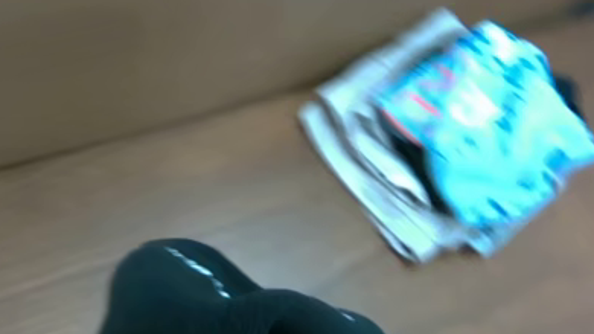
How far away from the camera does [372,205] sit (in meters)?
0.641

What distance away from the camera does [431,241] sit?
23.62 inches

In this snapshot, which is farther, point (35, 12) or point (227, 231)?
point (227, 231)

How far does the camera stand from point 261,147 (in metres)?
0.677

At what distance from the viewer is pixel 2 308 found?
50.1 cm

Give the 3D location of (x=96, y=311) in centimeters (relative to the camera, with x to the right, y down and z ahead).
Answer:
(-22.2, 16.1, 52.1)

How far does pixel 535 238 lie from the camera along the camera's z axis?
0.681 metres

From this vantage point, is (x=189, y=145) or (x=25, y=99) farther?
(x=189, y=145)

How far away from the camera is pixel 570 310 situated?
63.6cm

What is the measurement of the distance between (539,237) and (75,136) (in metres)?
0.611

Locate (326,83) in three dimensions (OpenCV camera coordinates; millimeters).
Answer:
(42, -125, 760)

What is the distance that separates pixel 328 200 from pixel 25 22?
40.6cm

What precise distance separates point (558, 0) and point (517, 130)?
0.435 meters

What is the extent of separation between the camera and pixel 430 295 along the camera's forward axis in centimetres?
61.0

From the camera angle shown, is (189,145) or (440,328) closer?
(440,328)

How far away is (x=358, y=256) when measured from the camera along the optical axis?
61.9 cm

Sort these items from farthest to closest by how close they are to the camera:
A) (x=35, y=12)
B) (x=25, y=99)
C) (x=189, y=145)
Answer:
1. (x=189, y=145)
2. (x=25, y=99)
3. (x=35, y=12)

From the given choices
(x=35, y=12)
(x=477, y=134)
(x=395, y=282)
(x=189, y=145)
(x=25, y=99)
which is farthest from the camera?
(x=189, y=145)

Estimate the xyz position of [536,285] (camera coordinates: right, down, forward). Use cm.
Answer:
(29.4, 14.8, 64.5)

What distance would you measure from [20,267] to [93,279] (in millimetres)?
85

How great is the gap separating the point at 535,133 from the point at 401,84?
6.13 inches

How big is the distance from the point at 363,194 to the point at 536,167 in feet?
0.644

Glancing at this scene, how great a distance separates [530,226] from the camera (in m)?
0.689
